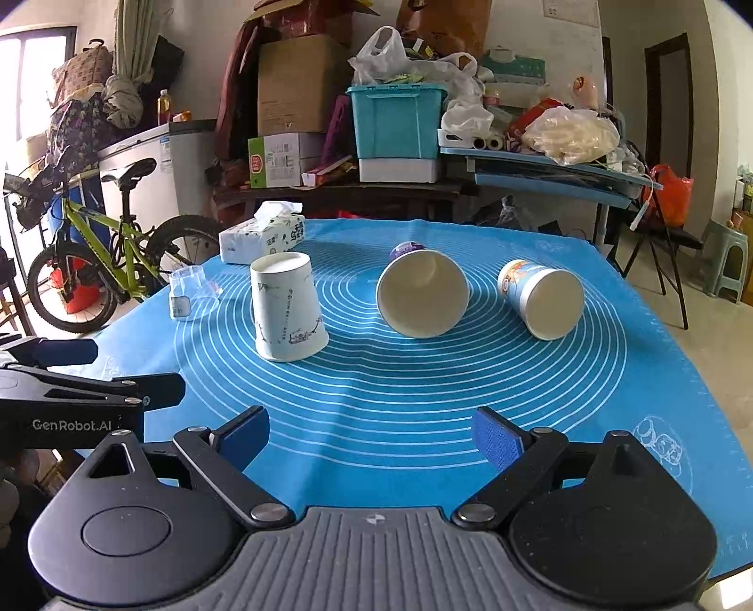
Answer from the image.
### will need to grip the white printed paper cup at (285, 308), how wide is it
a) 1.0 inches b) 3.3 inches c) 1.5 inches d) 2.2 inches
d

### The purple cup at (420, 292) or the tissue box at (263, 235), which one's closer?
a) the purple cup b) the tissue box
a

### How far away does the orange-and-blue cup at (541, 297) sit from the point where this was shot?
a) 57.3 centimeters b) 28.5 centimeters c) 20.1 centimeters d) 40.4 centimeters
b

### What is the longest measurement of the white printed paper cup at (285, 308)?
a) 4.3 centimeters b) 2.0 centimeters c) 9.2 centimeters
c

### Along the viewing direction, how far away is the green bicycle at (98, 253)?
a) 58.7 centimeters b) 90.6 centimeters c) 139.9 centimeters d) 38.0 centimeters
b

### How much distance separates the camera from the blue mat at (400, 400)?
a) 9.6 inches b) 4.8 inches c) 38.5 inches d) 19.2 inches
a

